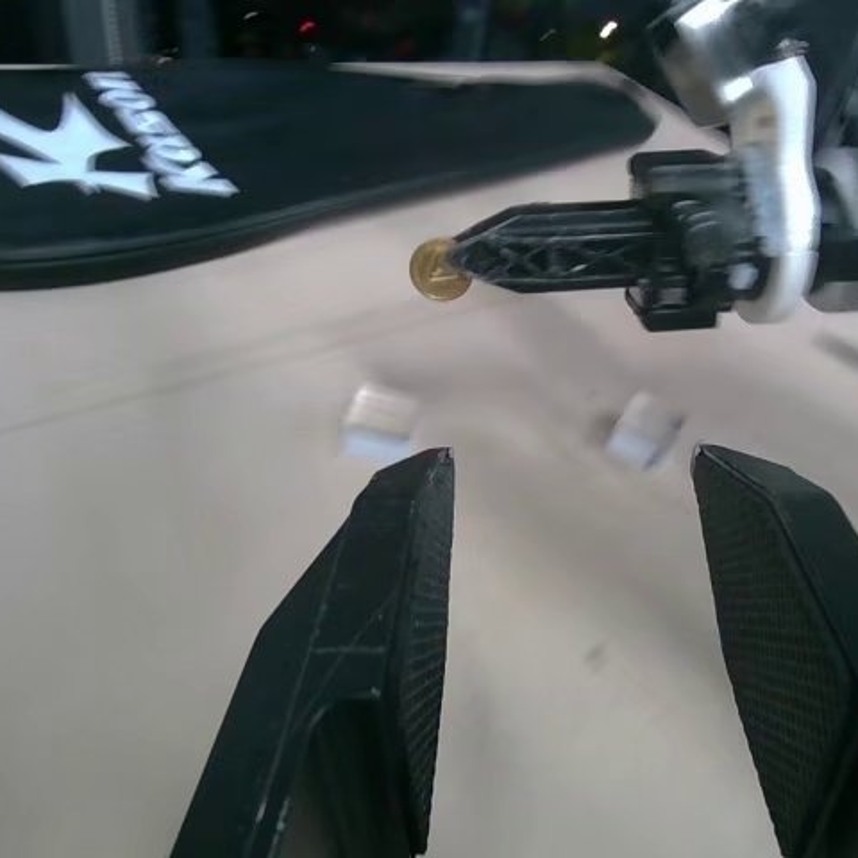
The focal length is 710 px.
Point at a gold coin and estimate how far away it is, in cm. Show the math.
Pixel: (442, 270)
Edge pixels: (423, 241), (451, 299)
Size in pixels = sqrt((451 - 423)**2 + (299 - 241)**2) = 64 px
Physical size ~ 2.4 cm
Depth = focal length * physical size / size in pixels = 710 * 2.4 / 64 = 26.6 cm
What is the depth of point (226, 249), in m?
0.40
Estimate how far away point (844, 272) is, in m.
0.28
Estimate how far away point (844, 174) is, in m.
0.27
